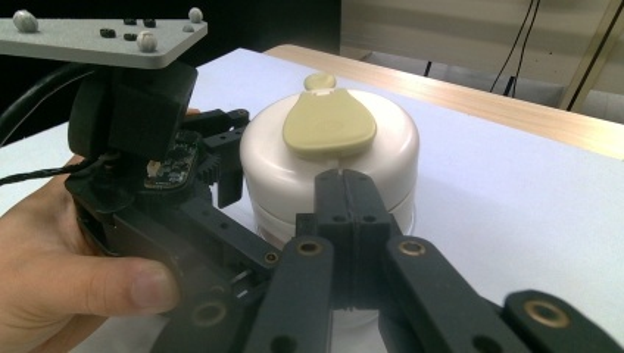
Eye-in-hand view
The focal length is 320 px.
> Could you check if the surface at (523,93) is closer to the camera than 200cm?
yes
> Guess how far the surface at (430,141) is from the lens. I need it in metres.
Looks like 0.309m.
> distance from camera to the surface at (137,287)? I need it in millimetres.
Its depth is about 104mm.
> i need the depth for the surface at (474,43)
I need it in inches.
50.3in or so.
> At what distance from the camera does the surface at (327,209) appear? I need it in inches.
I'd estimate 3.2in.
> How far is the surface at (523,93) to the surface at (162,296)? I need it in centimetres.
Looks like 169.5cm.
